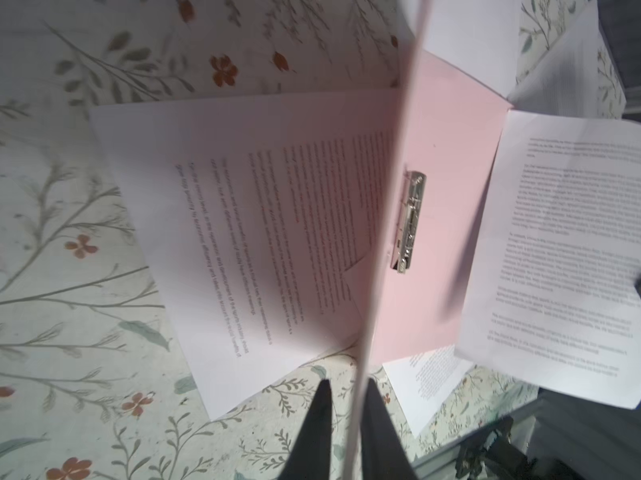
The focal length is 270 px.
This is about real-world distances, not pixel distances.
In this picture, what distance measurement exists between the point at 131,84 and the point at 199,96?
3.3 cm

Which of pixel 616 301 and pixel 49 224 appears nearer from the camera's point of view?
pixel 49 224

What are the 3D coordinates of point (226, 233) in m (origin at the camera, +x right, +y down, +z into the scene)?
(-0.064, -0.004, 0.195)

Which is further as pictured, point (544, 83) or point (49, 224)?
point (544, 83)

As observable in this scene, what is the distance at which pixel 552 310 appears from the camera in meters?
0.291

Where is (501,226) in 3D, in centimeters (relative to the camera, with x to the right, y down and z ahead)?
(23.2, -1.6, 32.4)

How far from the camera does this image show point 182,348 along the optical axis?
19.7cm

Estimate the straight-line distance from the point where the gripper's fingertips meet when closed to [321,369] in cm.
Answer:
18.3

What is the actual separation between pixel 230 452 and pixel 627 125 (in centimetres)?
50.7

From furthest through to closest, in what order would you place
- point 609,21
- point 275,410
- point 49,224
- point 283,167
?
point 609,21
point 275,410
point 283,167
point 49,224

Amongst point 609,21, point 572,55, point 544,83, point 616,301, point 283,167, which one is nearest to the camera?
point 283,167

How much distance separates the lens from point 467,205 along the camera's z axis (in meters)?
0.328

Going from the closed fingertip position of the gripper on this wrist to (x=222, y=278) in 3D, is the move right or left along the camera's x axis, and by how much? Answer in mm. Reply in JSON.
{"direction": "left", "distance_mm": 77}

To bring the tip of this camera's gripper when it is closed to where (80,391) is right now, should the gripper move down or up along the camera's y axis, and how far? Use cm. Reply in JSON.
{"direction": "down", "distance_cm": 3.3}

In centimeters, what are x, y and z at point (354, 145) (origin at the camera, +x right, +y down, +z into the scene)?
(3.1, -7.7, 23.1)

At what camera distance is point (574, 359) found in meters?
0.279

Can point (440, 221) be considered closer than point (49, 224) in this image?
No

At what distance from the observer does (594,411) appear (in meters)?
0.590

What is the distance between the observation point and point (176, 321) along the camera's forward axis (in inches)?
7.56

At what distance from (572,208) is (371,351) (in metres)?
0.282

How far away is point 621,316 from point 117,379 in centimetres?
46.6

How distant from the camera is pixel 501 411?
1.751 feet

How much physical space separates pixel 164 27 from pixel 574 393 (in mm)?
479

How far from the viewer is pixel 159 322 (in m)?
0.187

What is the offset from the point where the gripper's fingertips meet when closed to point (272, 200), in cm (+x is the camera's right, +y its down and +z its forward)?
(-4.3, -7.9, 11.2)

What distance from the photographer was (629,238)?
0.867ft

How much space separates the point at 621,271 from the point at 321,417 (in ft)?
1.262
